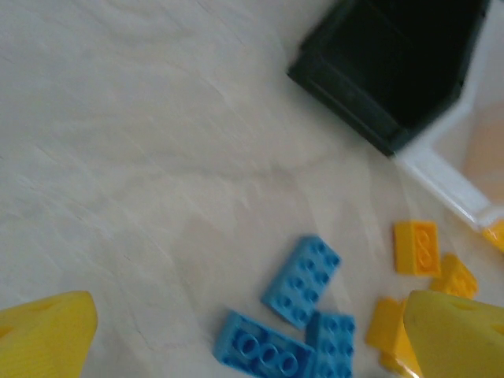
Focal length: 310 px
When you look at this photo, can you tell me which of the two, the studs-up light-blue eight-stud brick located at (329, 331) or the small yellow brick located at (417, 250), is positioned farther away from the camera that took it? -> the small yellow brick
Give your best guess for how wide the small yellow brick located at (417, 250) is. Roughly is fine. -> about 4 centimeters
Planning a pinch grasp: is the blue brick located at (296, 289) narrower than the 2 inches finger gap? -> yes
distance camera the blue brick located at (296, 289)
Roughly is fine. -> about 22 centimeters
